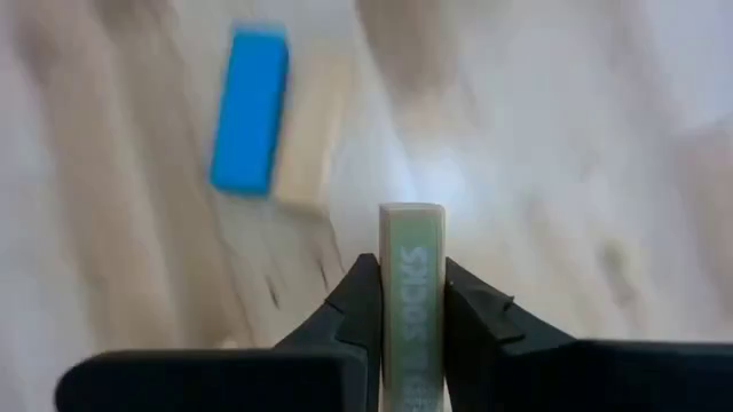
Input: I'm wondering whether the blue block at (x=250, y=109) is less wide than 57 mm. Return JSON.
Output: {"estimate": true}
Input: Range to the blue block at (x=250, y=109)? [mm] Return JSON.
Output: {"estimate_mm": 184}
